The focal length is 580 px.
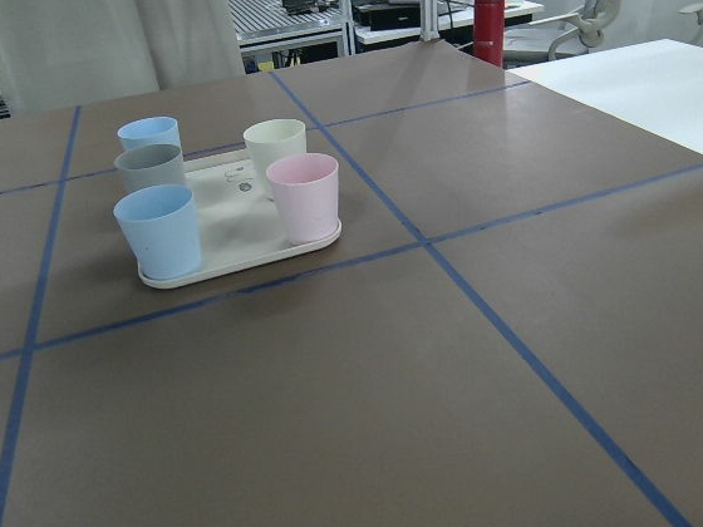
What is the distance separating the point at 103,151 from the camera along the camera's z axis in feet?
3.113

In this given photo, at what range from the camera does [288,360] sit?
0.488 meters

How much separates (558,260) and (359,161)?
0.343 m

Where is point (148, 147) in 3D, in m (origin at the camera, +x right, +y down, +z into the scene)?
(-0.242, -0.139, 0.692)

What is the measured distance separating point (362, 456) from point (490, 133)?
589 millimetres

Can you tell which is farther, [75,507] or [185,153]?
[185,153]

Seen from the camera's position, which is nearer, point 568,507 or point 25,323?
point 568,507

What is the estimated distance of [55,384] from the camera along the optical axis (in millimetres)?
491

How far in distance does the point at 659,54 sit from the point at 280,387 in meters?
1.417

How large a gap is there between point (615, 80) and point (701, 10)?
1507mm

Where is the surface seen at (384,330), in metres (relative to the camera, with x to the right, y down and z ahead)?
(0.029, 0.059, 0.508)

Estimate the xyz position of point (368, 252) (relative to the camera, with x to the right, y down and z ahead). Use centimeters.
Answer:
(1.8, -1.1, 61.5)

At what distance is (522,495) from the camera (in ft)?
1.197

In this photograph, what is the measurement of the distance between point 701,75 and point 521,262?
1017mm

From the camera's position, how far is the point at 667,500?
13.86 inches

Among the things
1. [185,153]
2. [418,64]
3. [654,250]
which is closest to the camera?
[654,250]

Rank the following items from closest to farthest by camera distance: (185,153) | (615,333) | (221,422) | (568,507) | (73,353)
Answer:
(568,507)
(221,422)
(615,333)
(73,353)
(185,153)

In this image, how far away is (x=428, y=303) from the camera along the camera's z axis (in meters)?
0.533

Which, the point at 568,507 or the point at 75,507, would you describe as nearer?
the point at 568,507

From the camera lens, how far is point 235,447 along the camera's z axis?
0.419 meters

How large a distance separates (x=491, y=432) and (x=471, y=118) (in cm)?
61.5

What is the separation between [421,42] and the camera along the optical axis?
1345 millimetres

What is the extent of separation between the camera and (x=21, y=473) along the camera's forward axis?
1.370 ft
